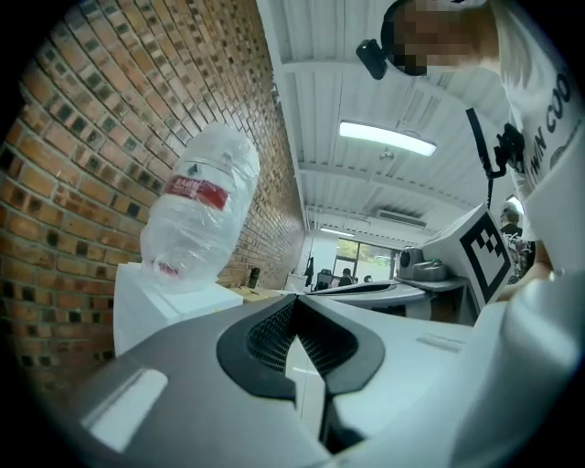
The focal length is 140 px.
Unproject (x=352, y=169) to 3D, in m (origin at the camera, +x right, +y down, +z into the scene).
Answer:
(1.084, -1.155, 2.326)

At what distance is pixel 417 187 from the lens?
2.049m

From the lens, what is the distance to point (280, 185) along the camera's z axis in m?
1.682

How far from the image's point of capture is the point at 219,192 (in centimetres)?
30.2

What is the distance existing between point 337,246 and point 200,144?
4.537 metres

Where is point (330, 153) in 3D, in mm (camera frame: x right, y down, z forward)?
(622, -1342, 2129)

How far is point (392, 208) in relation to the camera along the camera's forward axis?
3.074 m

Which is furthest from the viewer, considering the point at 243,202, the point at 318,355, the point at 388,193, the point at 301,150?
the point at 388,193

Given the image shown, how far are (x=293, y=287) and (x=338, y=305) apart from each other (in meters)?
3.307

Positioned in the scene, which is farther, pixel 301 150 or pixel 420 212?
pixel 420 212

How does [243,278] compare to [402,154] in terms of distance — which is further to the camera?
[402,154]

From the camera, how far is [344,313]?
75 mm

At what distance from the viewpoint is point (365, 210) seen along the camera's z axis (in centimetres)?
351.0

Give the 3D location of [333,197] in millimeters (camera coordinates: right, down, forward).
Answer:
(1006, -867, 3412)

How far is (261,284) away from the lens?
1.776 metres

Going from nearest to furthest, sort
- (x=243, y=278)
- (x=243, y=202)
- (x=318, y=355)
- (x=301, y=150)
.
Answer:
(x=318, y=355), (x=243, y=202), (x=243, y=278), (x=301, y=150)

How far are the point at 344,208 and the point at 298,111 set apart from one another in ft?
9.117

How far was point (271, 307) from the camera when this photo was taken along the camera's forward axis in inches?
3.31

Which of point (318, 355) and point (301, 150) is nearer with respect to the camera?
point (318, 355)

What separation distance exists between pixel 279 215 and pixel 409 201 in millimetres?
2976

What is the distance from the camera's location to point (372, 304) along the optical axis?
9.1 centimetres

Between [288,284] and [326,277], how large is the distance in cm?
134.8

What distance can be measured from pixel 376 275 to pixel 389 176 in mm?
3468
